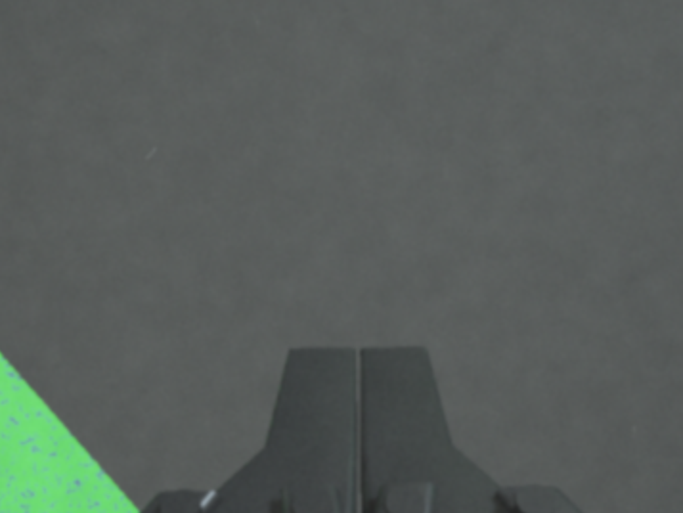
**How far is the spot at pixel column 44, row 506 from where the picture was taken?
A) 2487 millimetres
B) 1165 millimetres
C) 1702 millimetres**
B) 1165 millimetres

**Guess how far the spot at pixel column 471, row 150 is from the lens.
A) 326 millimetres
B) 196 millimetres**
A) 326 millimetres

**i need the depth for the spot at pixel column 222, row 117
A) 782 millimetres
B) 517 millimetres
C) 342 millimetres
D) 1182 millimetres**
C) 342 millimetres

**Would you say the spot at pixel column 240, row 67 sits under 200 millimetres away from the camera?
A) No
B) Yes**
A) No

